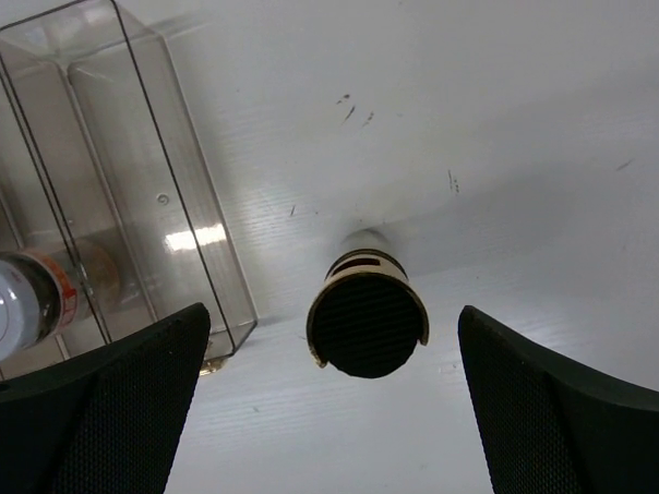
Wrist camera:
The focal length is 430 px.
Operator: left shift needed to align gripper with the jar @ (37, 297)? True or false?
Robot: true
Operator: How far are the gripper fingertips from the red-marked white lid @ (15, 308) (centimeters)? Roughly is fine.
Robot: 19 cm
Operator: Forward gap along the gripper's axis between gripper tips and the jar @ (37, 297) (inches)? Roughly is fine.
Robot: 2 in
